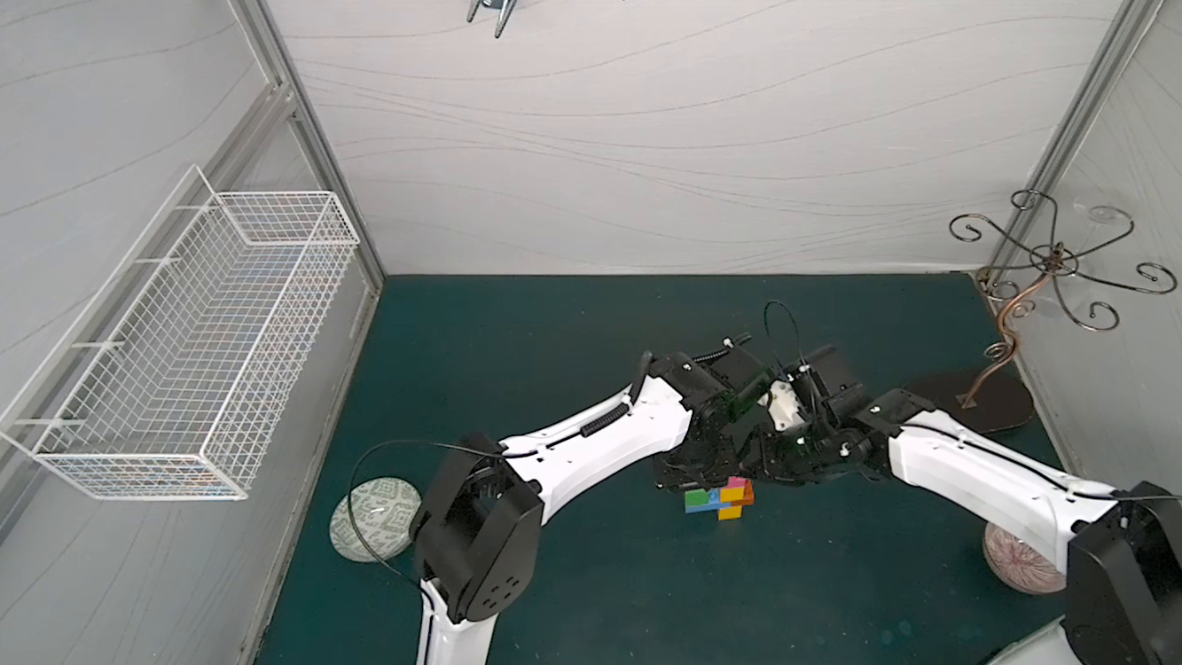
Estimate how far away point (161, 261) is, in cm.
69.3
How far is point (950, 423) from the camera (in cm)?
60.1
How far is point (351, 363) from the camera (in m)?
1.15
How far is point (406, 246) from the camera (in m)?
1.22
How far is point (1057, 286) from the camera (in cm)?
78.7
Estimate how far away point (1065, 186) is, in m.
1.08
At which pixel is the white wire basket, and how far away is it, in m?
(178, 379), 0.695 m
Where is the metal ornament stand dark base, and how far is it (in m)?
(974, 397), 1.029 m
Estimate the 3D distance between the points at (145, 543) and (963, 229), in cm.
102.9
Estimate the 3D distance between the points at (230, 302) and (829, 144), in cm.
87.7
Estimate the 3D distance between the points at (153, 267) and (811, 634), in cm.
87.3
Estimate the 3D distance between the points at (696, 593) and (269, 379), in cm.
57.5
